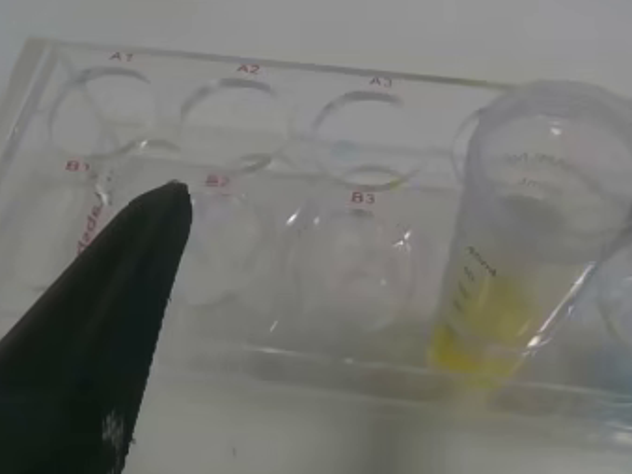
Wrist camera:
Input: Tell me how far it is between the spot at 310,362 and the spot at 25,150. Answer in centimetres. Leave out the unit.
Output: 15.4
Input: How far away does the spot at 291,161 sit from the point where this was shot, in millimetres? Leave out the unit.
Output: 228
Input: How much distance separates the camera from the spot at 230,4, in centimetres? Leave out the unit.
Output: 29.1
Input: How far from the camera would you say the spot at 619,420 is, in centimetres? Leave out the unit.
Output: 18.7
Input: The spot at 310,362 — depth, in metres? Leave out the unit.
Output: 0.206
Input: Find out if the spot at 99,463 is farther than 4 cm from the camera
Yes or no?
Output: yes
